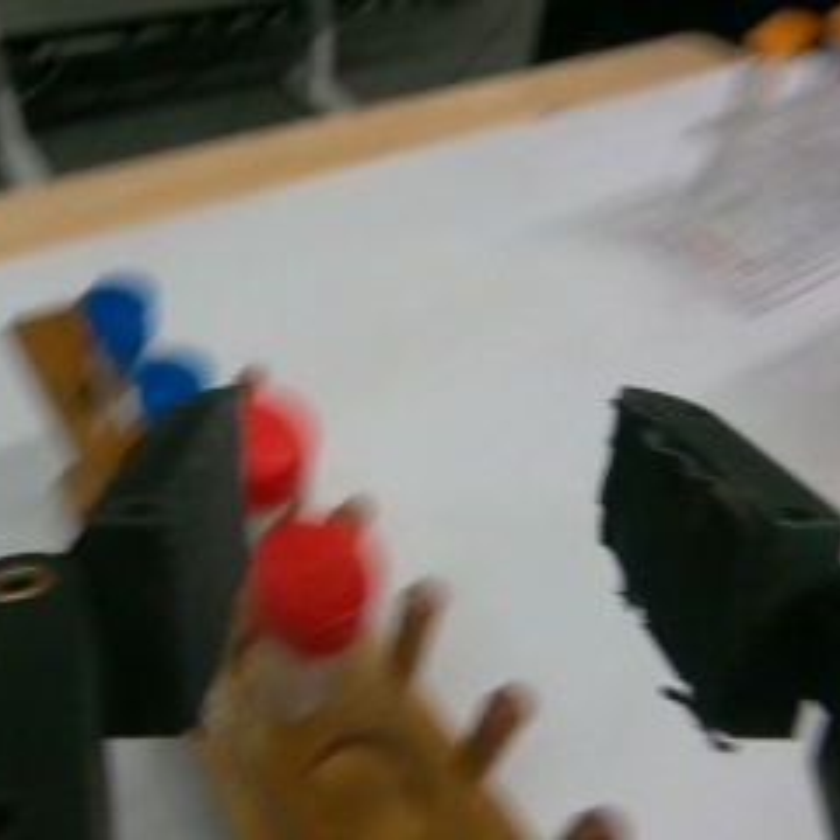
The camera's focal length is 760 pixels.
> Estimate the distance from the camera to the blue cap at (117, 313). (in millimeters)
It's about 175mm away.
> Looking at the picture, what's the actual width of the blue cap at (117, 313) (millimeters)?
I'd put it at 15mm.
